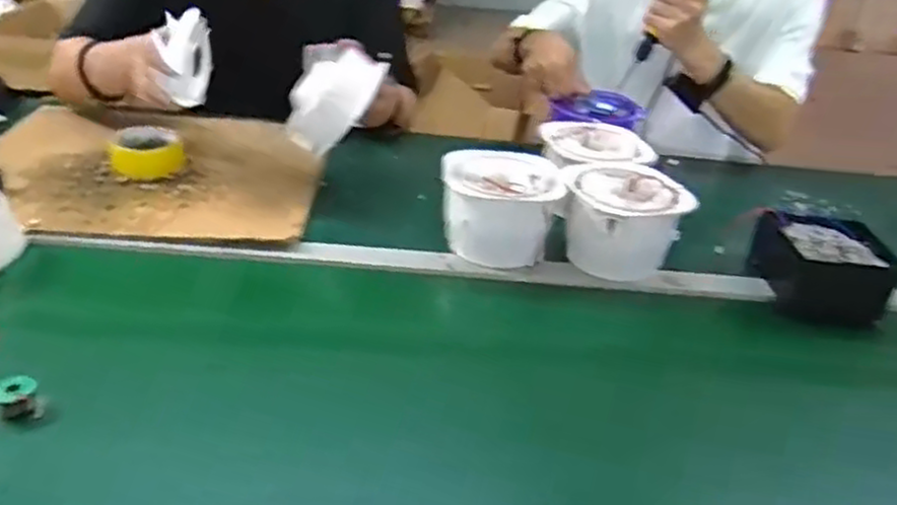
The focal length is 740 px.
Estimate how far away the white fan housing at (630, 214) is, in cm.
91.0
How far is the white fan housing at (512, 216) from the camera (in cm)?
92.4
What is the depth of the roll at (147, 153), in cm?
104.1
